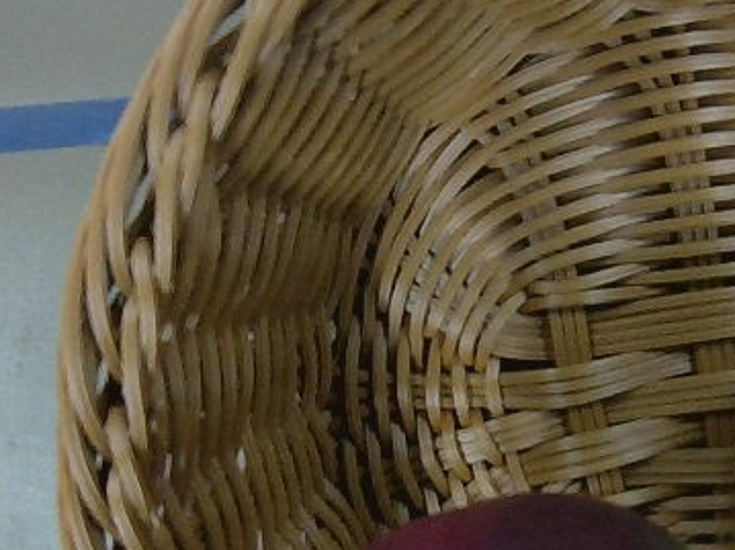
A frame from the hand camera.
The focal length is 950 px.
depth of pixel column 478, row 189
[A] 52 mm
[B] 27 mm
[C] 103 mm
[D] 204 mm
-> D
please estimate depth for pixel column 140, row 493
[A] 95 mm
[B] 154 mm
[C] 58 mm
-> B
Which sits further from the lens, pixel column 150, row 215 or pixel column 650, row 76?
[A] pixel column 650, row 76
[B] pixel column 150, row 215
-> A
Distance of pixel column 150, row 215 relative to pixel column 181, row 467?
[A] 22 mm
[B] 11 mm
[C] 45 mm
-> C
